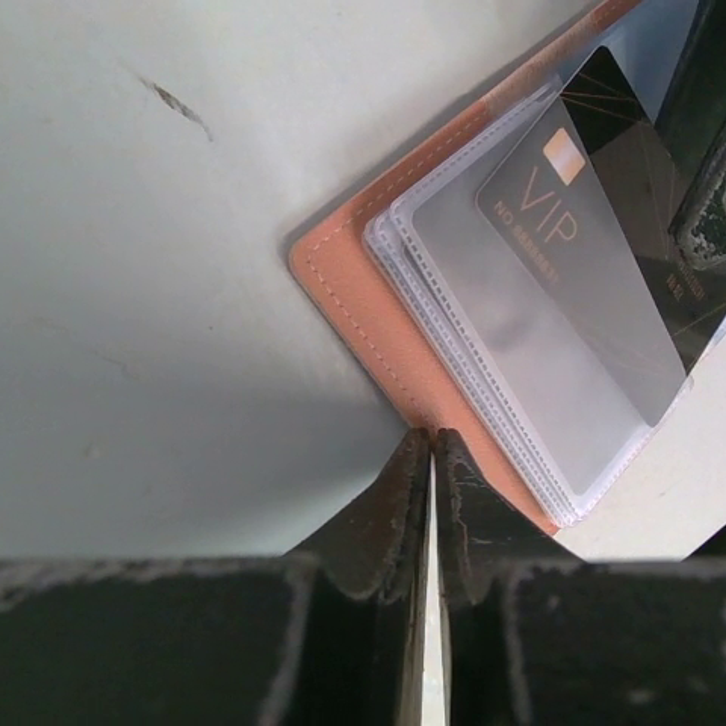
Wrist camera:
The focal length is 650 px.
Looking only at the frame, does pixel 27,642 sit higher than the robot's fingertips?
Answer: no
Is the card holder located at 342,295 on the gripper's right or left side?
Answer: left
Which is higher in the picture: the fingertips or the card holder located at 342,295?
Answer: the card holder located at 342,295
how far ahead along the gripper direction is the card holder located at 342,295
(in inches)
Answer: 0.6 in
